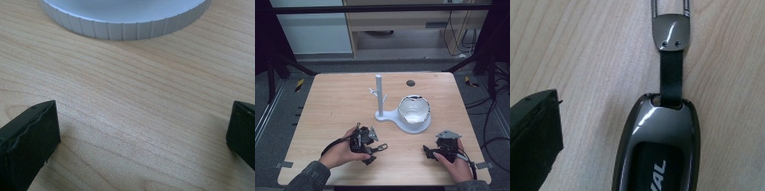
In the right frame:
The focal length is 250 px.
Q1. Who's farther from the camera here, the point at (536, 99) or the point at (569, 39)?
A1. That would be the point at (569, 39).

Q2. What's the z-distance of the short black strap at pixel (669, 77) from the camera?
A2. It's 130 millimeters away.

Q3. Say the depth of the point at (620, 68).
A3. I'd estimate 142 millimeters.

